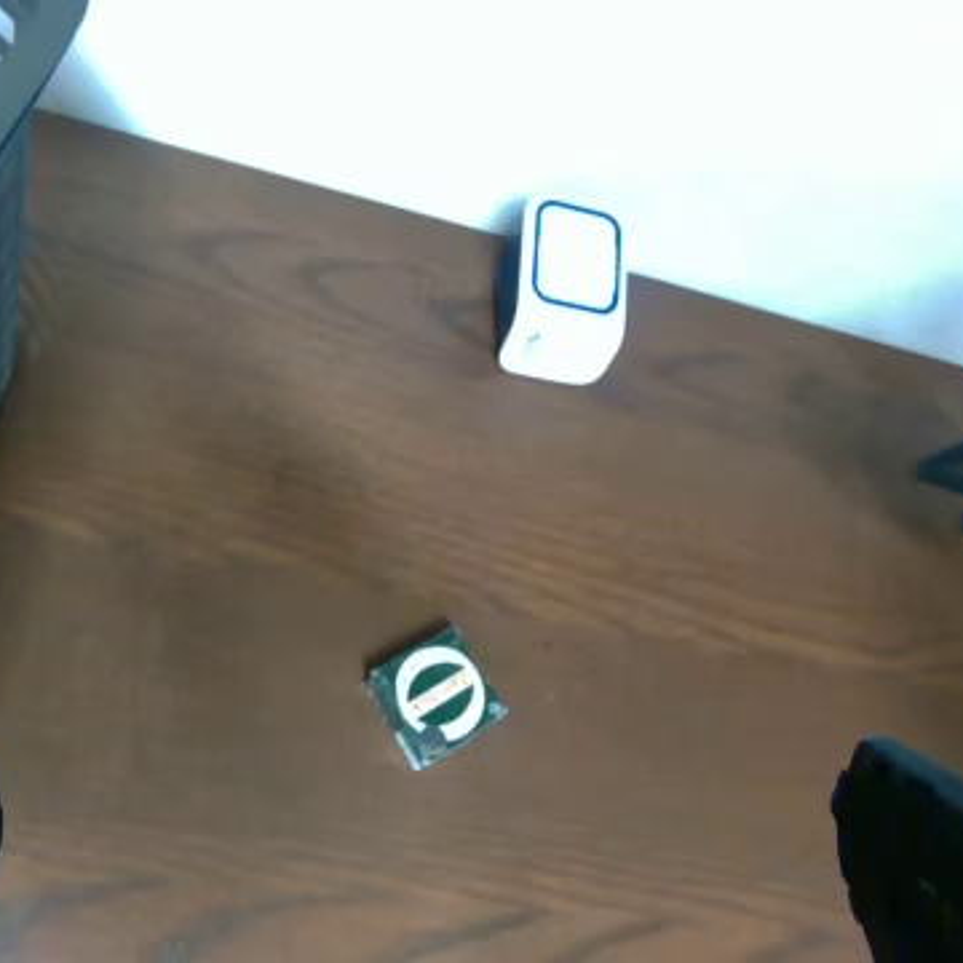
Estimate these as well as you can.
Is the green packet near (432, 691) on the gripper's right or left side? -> right
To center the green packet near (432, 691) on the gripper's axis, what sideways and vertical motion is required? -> 1.3 cm right, then 26.8 cm down
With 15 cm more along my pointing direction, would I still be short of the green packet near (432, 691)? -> yes
